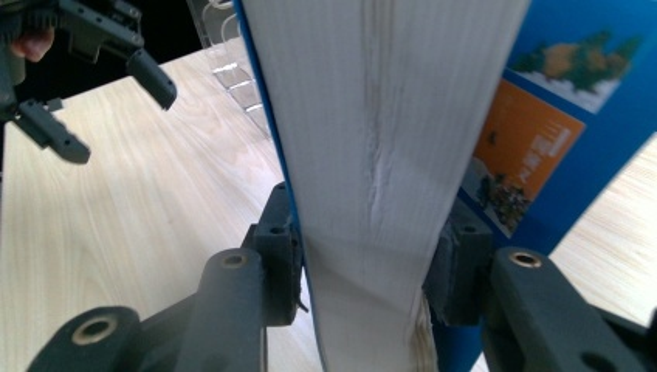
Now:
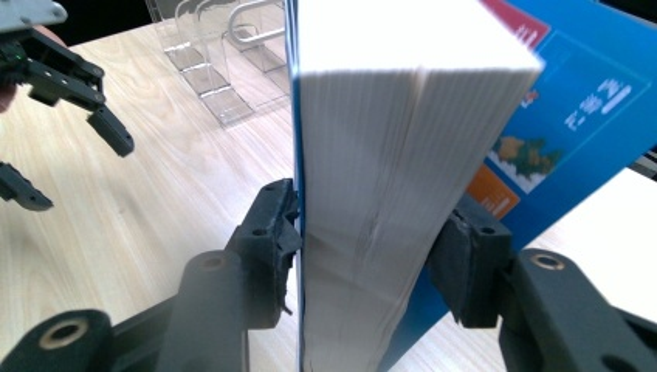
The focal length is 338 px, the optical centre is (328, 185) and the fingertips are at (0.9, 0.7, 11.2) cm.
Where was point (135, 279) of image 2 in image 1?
[181, 287]
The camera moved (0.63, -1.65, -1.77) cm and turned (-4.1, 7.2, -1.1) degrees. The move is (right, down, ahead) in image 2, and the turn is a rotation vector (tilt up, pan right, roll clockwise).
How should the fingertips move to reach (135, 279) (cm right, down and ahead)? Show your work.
Same point in image 1: (181, 287)
Lens distortion: small
Corrected for the turn = (181, 287) rotated by (4.1, -7.2, 1.1) degrees = (129, 264)
Disparity in y = 264 - 279 = -15 px
Pixels from centre = 264 - 185 = 79 px
Depth = (focal length * move down - pixels from centre * move ahead) / disparity = (338 * (-1.65) - 79 * (-1.77)) / (-15) = (-557.7 - (-139.83)) / (-15) = -417.87 / (-15) = 27.9 cm
Right of the camera ≈ -16.0 cm
Down from the camera ≈ 7.9 cm
From the fingertips = (right, down, depth) - fingertips = (-16.0, 7.9, 27.9) - (0.9, 0.7, 11.2) = (-16.9, 7.2, 16.7) cm
Between the fingers? no
